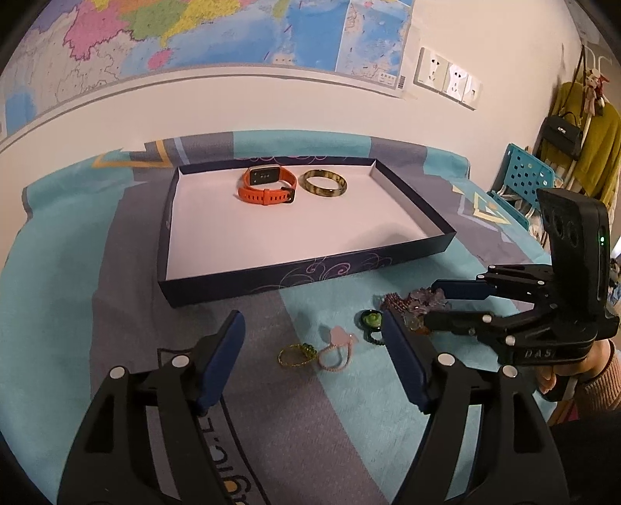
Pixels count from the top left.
Does the spot at (458,115) or the spot at (306,188) sit farther from the camera? Answer in a sentence.
That's the spot at (458,115).
what depth is the spot at (237,74) at
[metres] Answer in a sentence.
It's roughly 0.268 meters from the lens.
Camera-to-spot at (474,86) range? [metres] Tell me briefly.
Maybe 0.392 meters.
Which is further off, the spot at (245,361) or the spot at (256,446)? Answer in a sentence.
The spot at (245,361) is farther.
What's the z-distance of the spot at (276,445) from the camera? [metres] Answer in a sentence.
That's 0.103 meters.
